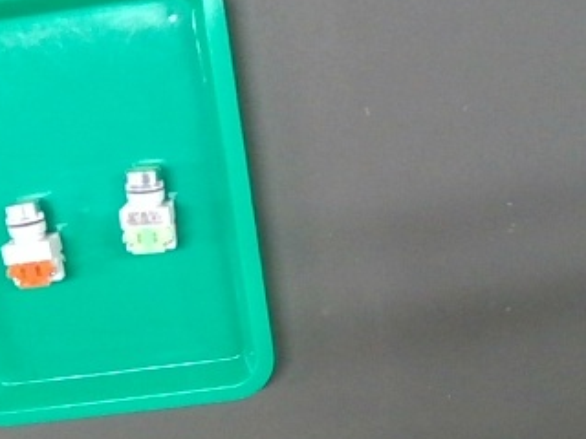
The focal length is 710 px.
How far is the surface at (118, 438) from the surface at (314, 191)? (in centimetres)
27.3 centimetres or so.
quick q: the tray at (85, 105) under 28 centimetres from the cam?
no
